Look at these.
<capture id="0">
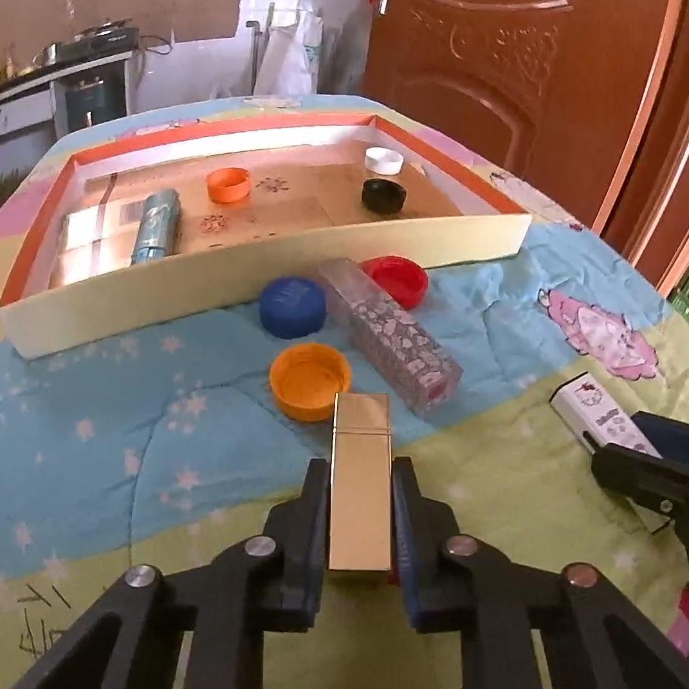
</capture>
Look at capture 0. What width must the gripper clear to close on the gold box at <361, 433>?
17 millimeters.
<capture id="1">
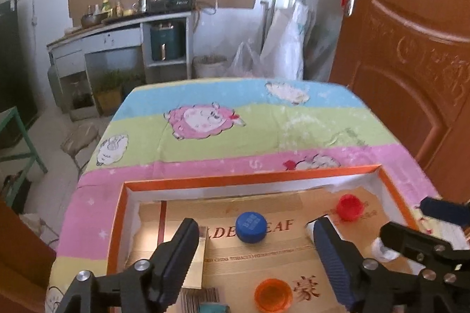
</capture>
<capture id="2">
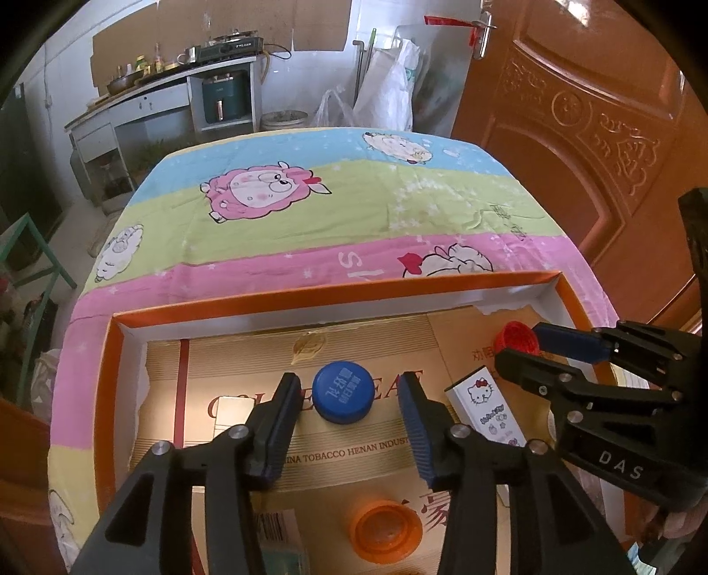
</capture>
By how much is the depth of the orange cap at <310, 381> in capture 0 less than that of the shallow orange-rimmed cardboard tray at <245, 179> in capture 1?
67 millimeters.
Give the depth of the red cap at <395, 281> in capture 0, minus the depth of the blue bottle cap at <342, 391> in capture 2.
79 millimeters.
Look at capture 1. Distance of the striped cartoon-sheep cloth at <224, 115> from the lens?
351 millimeters.
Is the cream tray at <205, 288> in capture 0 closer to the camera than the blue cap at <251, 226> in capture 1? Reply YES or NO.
YES.
